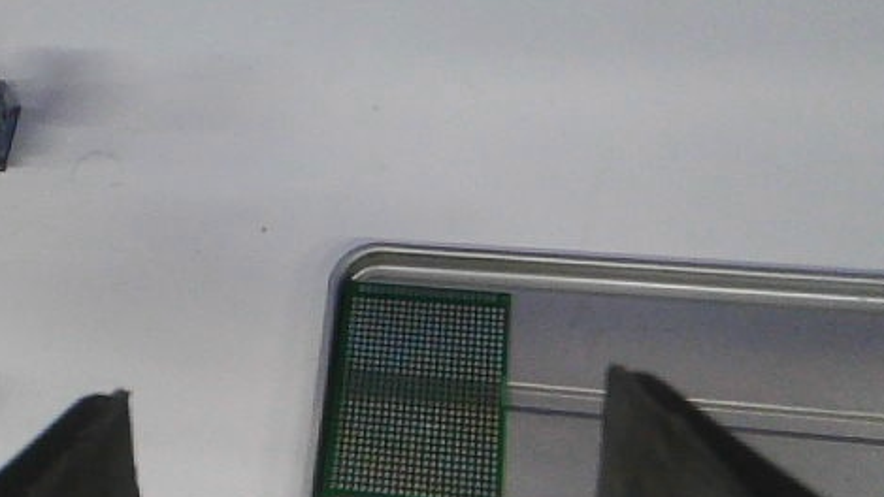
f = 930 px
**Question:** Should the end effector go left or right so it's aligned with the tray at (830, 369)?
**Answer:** That's right.

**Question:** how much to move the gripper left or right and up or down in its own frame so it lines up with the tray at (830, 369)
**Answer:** You'd move 156 millimetres to the right and 92 millimetres down.

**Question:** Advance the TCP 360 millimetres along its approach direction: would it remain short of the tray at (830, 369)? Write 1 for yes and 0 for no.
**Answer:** 0

